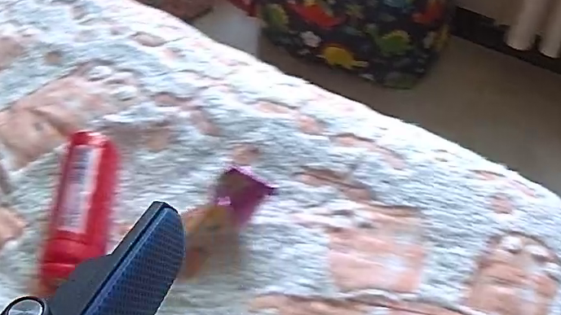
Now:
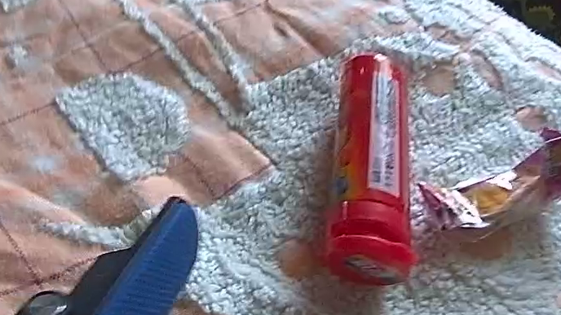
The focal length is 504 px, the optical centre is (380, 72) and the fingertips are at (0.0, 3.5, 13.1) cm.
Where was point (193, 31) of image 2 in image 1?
out of view
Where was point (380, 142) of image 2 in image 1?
[81, 198]
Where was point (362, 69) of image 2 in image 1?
[74, 145]
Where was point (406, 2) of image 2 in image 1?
[140, 79]
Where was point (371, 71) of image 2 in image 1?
[78, 145]
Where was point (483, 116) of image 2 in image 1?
[199, 161]
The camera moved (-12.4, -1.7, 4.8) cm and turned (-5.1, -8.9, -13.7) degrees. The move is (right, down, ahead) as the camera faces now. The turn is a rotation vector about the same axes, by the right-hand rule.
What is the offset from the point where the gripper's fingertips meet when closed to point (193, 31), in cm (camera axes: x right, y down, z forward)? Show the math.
In image 1: out of view, so can't triangulate
Estimated depth ≈ 22.8 cm
Right of the camera ≈ -8.9 cm
Down from the camera ≈ -2.0 cm
Offset = (right, down, depth) − fingertips = (-8.9, -2.0, 22.8) − (0.0, 3.5, 13.1) = (-8.9, -5.5, 9.7) cm
Would closing now pinch that exact spot? no
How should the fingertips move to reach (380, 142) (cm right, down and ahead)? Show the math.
In image 1: (81, 198)
Lens distortion: too large to triangulate
Estimated depth ≈ 18.3 cm
Right of the camera = (x − centre x) × depth ÷ focal length = (380 − 380) × 18.3 ÷ 504 = 0.0 cm
Down from the camera = (y − centre y) × depth ÷ focal length = (142 − 72) × 18.3 ÷ 504 = 2.5 cm
Offset = (right, down, depth) − fingertips = (0.0, 2.5, 18.3) − (0.0, 3.5, 13.1) = (0.0, -1.0, 5.2) cm
Would closing now pinch that exact spot? no
